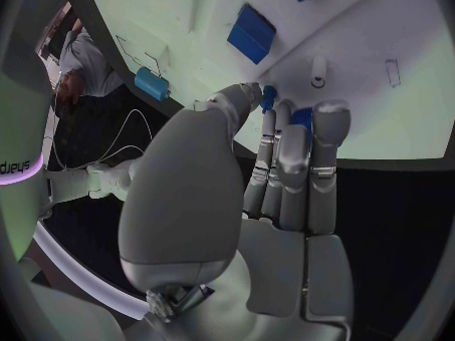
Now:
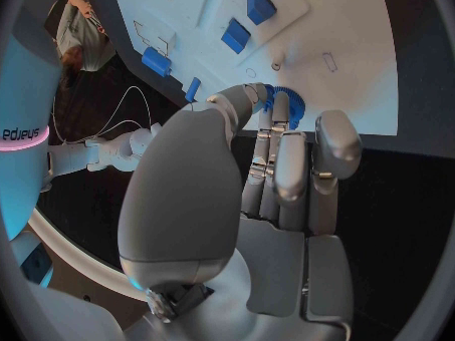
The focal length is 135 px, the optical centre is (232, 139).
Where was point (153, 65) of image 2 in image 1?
[147, 88]
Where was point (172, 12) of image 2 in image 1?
[156, 15]
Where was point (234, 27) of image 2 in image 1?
[248, 19]
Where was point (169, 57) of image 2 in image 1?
[164, 77]
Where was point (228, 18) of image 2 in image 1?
[237, 6]
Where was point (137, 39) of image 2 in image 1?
[127, 58]
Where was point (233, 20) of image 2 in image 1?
[246, 7]
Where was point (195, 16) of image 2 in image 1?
[186, 13]
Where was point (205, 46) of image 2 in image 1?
[205, 59]
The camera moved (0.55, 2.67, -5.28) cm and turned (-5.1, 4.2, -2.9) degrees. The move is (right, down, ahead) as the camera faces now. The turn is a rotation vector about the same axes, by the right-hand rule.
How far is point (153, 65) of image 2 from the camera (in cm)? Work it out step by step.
Same point in image 1: (147, 88)
Lens distortion: too large to triangulate
Depth ≈ 23.5 cm
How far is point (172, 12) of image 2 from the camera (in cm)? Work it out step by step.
Same point in image 1: (156, 15)
Lens distortion: too large to triangulate
Depth ≈ 12.8 cm
